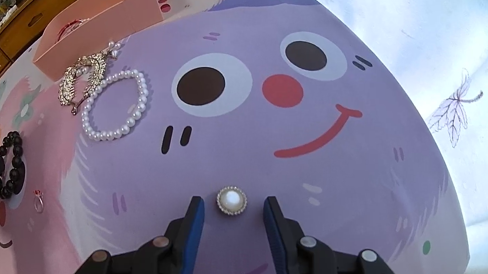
### The round pearl brooch at 232,200 — how wide is it in reality in mm? Tell me briefly.
Close to 19 mm.

### Find the depth of the round pearl brooch at 232,200. [mm] Tell me briefly.
Approximately 127 mm.

